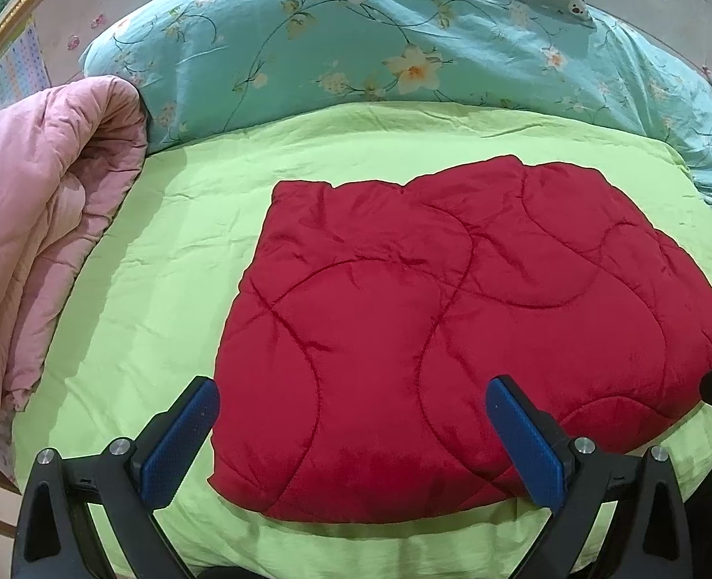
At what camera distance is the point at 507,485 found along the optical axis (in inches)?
5.75

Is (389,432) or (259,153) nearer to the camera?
(389,432)

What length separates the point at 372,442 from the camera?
0.155 meters

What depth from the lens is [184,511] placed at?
0.606 ft

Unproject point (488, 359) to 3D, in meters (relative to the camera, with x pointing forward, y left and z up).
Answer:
(0.172, -0.078, -0.042)

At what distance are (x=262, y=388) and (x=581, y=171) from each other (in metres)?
0.398

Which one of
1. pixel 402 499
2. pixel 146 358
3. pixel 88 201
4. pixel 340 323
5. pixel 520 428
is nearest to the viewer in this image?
pixel 520 428

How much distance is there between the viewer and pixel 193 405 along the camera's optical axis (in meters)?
0.086

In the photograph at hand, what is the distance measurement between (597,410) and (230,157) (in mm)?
604

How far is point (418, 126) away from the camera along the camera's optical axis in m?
0.516

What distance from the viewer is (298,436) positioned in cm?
16.3

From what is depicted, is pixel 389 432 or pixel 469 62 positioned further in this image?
pixel 469 62

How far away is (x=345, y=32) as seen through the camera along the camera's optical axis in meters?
0.405

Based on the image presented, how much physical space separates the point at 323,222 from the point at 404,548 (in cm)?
27.5

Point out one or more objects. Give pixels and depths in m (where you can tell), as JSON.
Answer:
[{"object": "lime-green sheet", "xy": [163, 269], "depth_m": 0.370}, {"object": "turquoise floral duvet", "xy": [368, 44], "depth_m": 0.424}, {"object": "pink quilt", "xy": [36, 207]}]

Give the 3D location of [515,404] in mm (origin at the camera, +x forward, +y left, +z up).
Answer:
(84, -50, -36)

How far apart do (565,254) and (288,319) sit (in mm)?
217

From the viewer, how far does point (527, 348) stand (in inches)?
6.72
